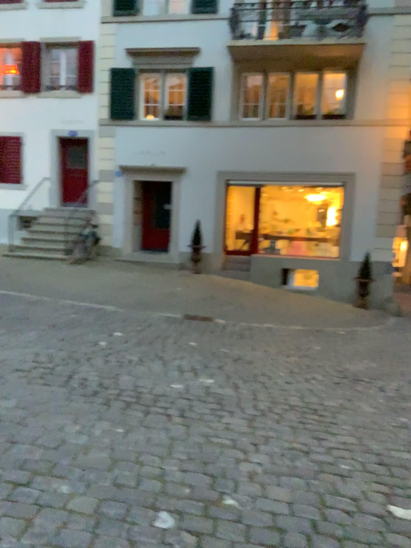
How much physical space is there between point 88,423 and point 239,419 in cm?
108

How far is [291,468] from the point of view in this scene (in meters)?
2.66

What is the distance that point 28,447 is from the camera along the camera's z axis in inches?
99.9

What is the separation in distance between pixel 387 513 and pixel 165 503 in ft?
3.74

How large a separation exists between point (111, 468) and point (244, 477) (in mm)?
719

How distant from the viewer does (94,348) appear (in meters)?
4.70

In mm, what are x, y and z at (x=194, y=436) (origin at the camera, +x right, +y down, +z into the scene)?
(-63, 1078, 2918)

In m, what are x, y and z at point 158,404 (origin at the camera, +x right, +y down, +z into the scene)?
(-0.34, 1.02, 3.40)

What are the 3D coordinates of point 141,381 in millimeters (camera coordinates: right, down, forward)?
(-541, 965, 3898)

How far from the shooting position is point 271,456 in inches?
110

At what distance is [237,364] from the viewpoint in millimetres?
4785

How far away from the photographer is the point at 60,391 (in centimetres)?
341

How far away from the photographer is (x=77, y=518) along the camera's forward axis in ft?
6.54

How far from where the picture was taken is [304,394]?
405cm

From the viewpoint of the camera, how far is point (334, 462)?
9.20ft
